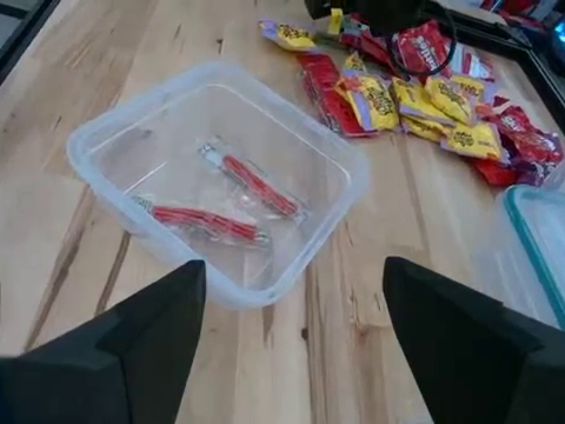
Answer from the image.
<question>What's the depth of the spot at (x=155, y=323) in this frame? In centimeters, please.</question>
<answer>6.5 cm</answer>
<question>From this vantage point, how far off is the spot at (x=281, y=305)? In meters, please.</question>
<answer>0.291 m</answer>
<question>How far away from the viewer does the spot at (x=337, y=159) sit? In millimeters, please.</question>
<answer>318 mm</answer>
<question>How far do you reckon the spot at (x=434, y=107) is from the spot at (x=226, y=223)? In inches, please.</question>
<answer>12.6 in</answer>
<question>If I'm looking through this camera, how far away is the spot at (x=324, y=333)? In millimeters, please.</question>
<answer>290 mm</answer>
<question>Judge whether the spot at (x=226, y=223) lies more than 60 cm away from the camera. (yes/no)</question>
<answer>no</answer>
